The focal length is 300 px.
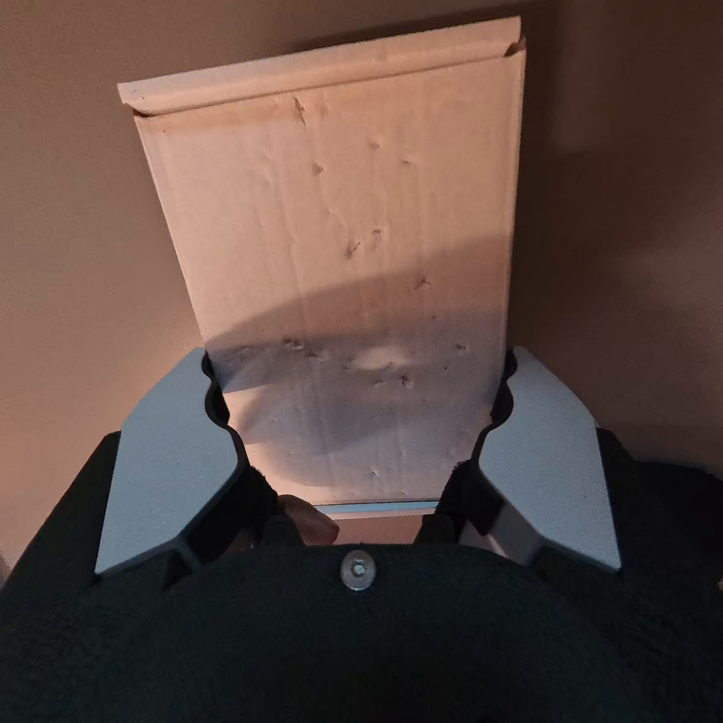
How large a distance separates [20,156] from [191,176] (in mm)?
138

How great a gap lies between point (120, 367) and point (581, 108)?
0.269 meters

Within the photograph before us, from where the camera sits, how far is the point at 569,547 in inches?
2.20

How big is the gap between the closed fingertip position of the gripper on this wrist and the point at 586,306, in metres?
0.113

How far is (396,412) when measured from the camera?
4.45 inches

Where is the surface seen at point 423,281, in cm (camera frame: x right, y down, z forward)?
(2.0, -2.5, 9.6)

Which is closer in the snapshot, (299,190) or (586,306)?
(299,190)

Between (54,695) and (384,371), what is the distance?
0.092 m

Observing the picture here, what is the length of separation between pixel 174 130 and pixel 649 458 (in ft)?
0.890

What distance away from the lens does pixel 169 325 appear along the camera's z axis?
175mm

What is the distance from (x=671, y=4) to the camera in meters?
0.108

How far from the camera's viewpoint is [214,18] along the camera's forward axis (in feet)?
0.398

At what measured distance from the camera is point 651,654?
0.044m

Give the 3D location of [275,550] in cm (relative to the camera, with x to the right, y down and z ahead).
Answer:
(-1.5, 3.2, 5.2)

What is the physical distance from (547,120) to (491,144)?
72mm

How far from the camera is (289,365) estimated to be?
108mm

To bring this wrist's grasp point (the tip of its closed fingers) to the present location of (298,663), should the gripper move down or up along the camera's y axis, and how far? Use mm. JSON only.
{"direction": "down", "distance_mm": 50}

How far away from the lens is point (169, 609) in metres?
0.045

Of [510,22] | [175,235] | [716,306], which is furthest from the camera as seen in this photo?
[716,306]

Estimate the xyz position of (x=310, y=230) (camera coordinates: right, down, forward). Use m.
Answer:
(-0.016, -0.040, 0.092)

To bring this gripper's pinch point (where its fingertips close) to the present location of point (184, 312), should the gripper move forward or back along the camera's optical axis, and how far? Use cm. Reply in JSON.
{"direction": "forward", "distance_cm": 2.8}

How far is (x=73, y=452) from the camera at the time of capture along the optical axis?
22.1 centimetres

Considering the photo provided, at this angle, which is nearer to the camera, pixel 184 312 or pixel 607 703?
pixel 607 703

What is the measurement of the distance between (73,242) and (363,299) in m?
0.171

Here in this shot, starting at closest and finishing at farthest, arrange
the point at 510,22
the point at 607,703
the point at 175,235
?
the point at 607,703, the point at 510,22, the point at 175,235

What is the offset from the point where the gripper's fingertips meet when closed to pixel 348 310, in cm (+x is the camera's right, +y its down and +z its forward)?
(-0.3, -0.7, -4.4)

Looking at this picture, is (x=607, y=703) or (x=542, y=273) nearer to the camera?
(x=607, y=703)
